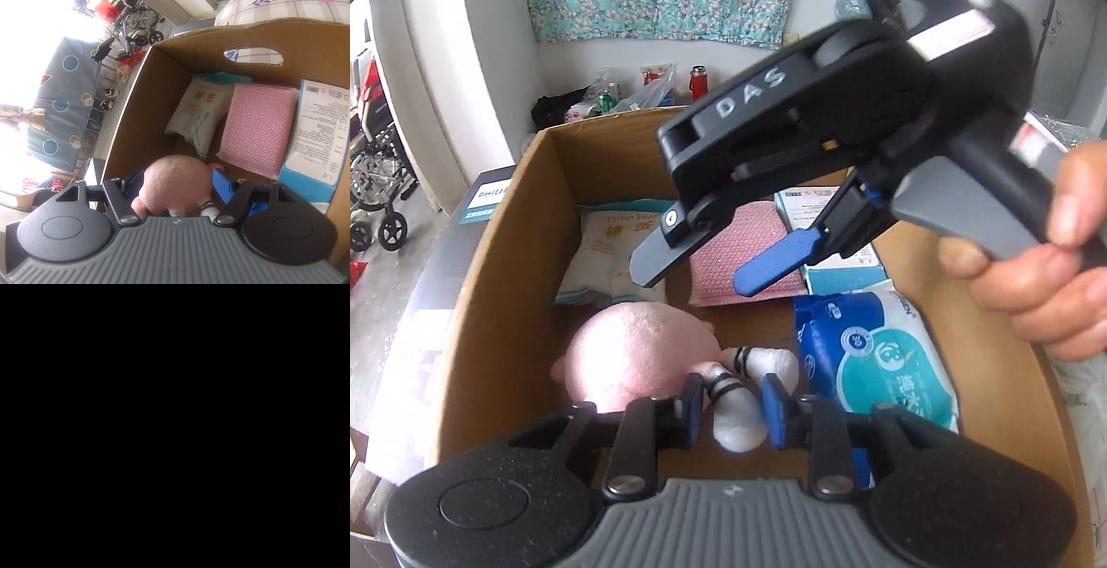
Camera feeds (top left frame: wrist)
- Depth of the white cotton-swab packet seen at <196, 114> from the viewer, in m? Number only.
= 0.255
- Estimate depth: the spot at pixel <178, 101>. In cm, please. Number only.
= 30.0
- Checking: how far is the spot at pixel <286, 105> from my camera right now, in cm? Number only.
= 16.6
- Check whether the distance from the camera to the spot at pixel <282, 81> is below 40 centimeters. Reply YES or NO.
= YES
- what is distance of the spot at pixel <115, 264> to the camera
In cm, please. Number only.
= 3.5
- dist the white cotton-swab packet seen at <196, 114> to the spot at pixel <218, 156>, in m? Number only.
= 0.073
